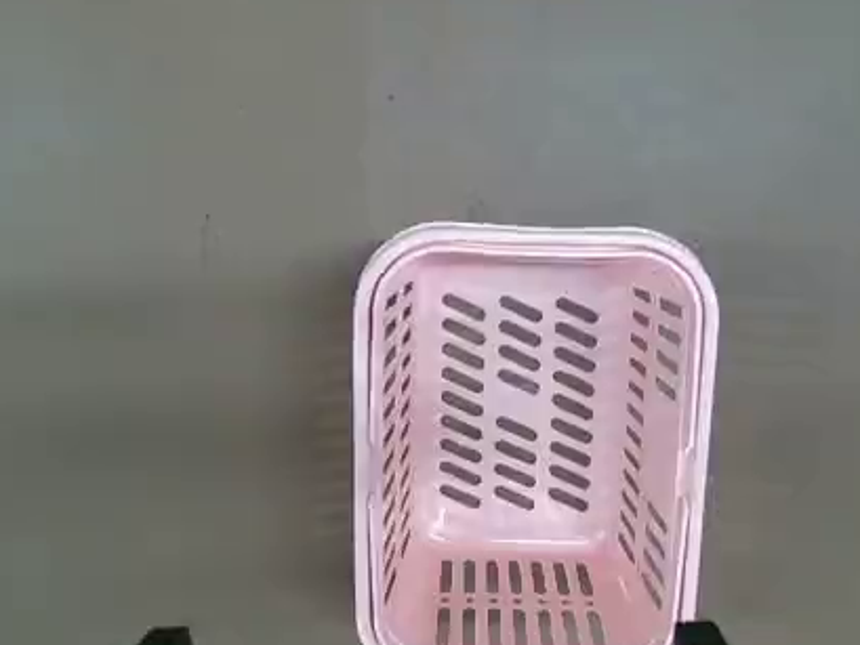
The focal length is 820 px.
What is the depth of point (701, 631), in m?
0.131
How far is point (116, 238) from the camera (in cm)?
58.3
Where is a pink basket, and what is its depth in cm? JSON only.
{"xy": [533, 362], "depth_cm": 60.3}
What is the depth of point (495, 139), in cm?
57.5
